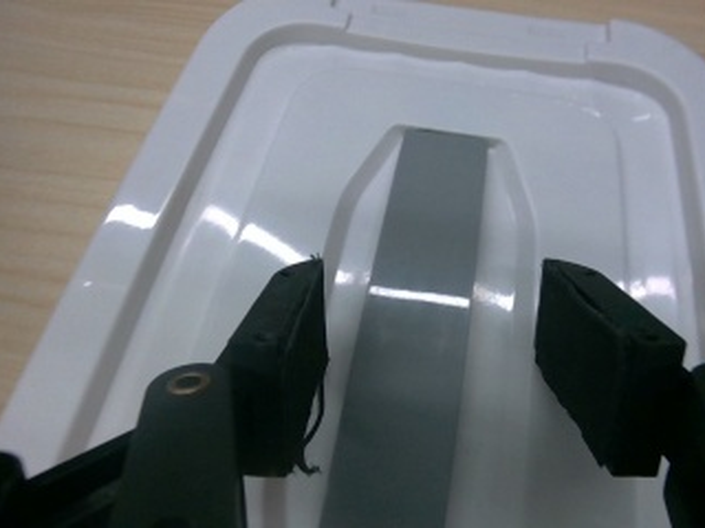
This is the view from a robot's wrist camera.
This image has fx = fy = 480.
depth order point (76, 361) vs the white plastic lid @ (258, 185) - farther:
the white plastic lid @ (258, 185)
depth order point (360, 315) vs point (210, 64) - farther:
point (210, 64)
depth order point (470, 38) vs point (452, 366) - farther:
point (470, 38)
depth order point (305, 58) vs point (609, 192) - farther:
point (305, 58)
